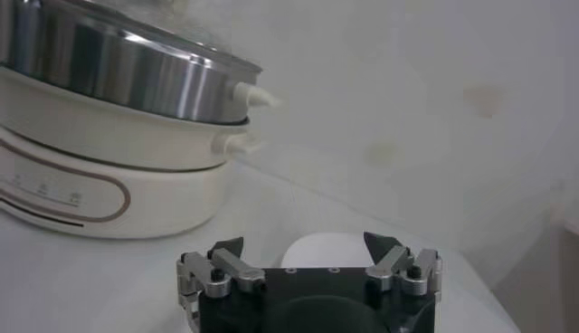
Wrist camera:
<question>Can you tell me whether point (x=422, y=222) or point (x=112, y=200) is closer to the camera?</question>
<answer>point (x=112, y=200)</answer>
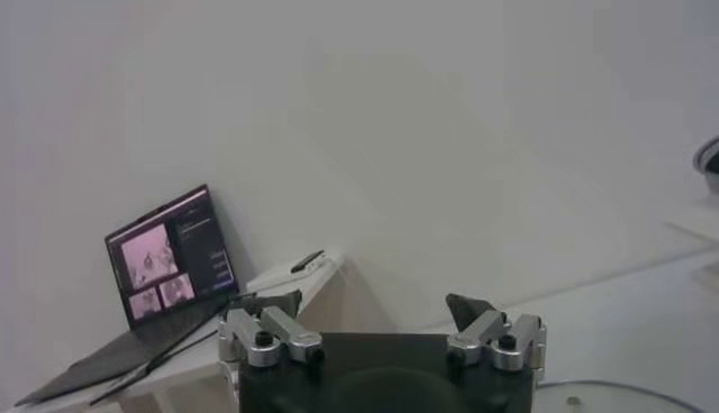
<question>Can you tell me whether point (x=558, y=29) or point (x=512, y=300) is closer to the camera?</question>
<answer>point (x=558, y=29)</answer>
